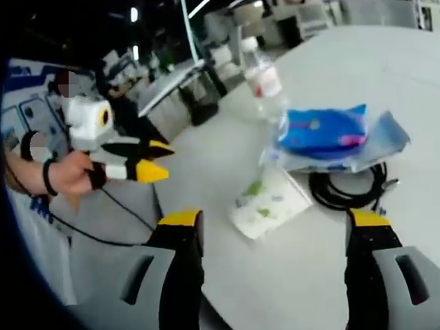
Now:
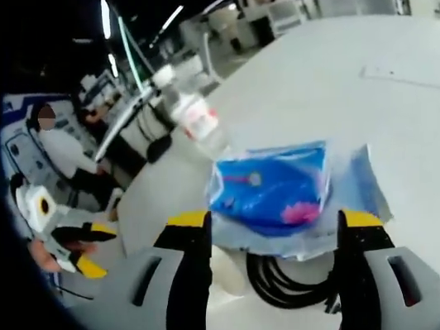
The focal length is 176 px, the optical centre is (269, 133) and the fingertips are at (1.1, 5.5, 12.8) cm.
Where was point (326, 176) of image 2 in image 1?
[366, 121]
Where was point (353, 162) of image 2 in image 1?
[382, 121]
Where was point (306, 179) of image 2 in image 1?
[353, 122]
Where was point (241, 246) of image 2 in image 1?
[307, 166]
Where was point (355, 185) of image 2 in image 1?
[385, 134]
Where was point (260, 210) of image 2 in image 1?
[322, 140]
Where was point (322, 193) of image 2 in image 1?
[365, 131]
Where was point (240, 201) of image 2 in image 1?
[305, 137]
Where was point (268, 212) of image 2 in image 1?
[328, 140]
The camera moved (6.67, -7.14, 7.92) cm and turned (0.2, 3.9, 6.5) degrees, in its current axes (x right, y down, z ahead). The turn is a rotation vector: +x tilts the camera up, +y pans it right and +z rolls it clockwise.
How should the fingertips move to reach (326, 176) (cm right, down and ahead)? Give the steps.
Same point in image 1: (366, 121)
Lens distortion: too large to triangulate
Depth ≈ 14.5 cm
Right of the camera ≈ 5.0 cm
Down from the camera ≈ 3.8 cm
From the fingertips = (right, down, depth) − fingertips = (5.0, 3.8, 14.5) − (1.1, 5.5, 12.8) = (3.9, -1.7, 1.7) cm
Between the fingers? no
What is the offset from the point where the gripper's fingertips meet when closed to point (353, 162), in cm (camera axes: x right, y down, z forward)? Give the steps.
Same point in image 1: (382, 121)
Lens distortion: too large to triangulate
Depth ≈ 17.2 cm
Right of the camera ≈ 9.1 cm
Down from the camera ≈ 3.1 cm
From the fingertips = (right, down, depth) − fingertips = (9.1, 3.1, 17.2) − (1.1, 5.5, 12.8) = (8.0, -2.4, 4.4) cm
Between the fingers? no
